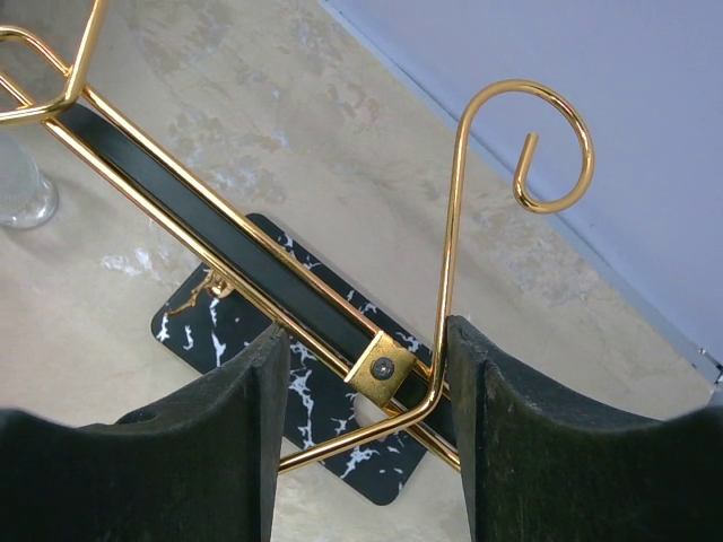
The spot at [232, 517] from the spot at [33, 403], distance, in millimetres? 372 mm
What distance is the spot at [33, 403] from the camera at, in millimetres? 357 mm
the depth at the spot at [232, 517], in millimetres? 85 mm
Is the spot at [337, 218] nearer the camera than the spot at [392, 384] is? no
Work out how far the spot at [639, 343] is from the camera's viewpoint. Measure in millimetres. 497 mm
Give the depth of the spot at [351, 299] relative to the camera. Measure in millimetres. 411 mm
